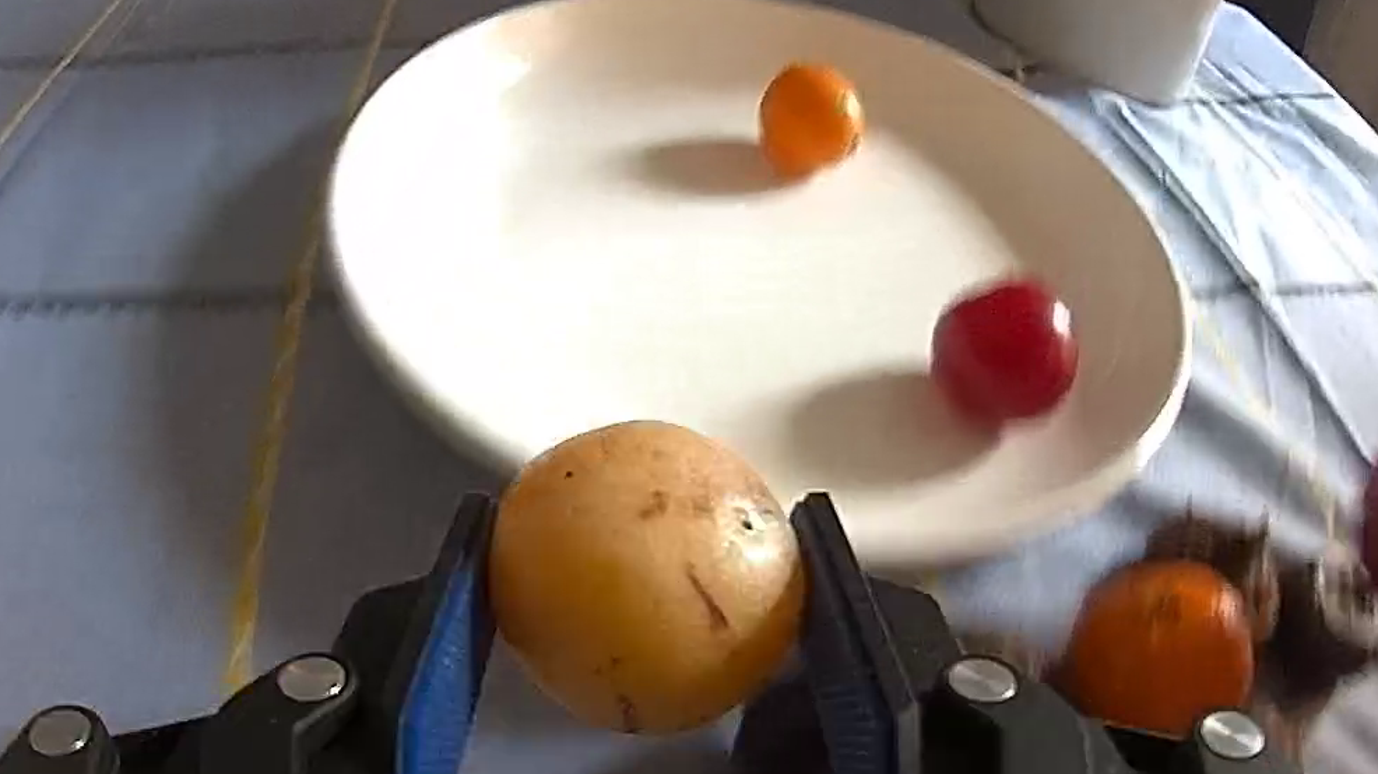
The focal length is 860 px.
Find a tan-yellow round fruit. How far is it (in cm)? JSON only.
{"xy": [646, 573], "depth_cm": 9.5}
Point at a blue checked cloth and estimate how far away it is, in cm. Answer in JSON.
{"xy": [28, 295], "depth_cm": 22.2}
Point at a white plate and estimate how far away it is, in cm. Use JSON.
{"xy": [517, 225], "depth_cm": 25.6}
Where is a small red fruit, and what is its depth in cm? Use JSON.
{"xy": [1002, 349], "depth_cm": 19.5}
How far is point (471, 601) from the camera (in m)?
0.099
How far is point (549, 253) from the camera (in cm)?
24.9
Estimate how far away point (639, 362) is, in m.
0.223
